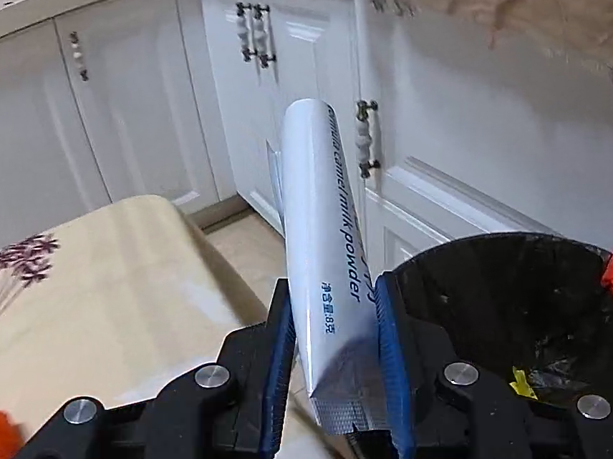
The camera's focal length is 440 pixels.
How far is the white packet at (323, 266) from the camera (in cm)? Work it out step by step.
True size: about 2.0 cm
Edges: (287, 271), (364, 261)
Apparent size = sqrt((364 - 287)^2 + (271 - 261)^2) = 78 px
Depth = focal length * true size / apparent size = 440 * 2.0 / 78 = 11.3 cm
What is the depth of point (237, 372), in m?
0.079
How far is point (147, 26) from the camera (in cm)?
92.5
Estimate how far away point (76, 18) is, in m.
0.810
